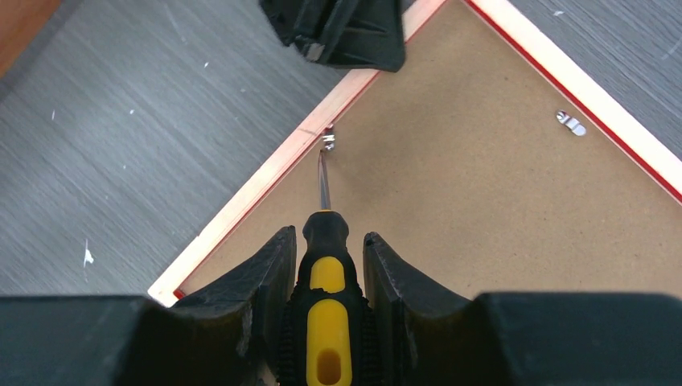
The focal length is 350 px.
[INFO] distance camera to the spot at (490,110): 249mm
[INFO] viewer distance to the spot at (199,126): 277mm
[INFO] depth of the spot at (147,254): 285mm
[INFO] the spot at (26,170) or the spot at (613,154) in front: the spot at (613,154)
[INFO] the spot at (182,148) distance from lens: 279mm
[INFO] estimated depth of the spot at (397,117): 256mm
